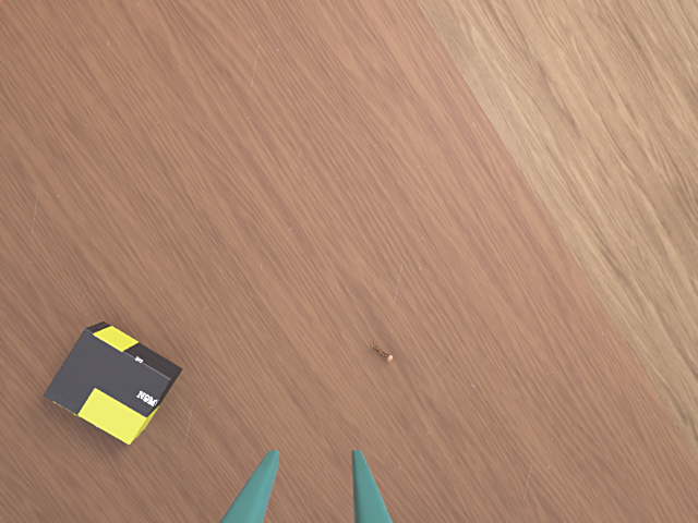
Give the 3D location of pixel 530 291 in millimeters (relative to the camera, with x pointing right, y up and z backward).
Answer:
(174, -29, -384)

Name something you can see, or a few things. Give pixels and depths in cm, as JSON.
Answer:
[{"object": "box", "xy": [112, 381], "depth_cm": 34.3}, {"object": "bolt", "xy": [382, 352], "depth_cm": 37.7}]

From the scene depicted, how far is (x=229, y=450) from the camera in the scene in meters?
0.381

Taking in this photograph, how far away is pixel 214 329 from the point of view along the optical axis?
37.3 cm

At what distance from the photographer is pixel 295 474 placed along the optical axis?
386 mm

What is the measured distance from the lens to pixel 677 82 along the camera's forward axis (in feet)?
3.721

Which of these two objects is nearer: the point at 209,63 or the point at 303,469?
the point at 209,63

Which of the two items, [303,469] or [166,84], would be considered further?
[303,469]

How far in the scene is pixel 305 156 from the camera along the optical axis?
36.7 cm

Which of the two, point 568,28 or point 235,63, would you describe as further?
point 568,28

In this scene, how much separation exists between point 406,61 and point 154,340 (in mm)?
346

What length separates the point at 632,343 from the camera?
3.864ft

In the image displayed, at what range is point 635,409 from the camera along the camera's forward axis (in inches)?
15.61

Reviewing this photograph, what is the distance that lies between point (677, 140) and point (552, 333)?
3.741 feet

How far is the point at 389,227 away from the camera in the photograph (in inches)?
14.74

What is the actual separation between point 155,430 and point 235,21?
0.383m

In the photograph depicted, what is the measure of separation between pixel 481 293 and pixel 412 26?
0.254 m

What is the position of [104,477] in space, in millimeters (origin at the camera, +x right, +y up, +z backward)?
(-231, -204, -378)
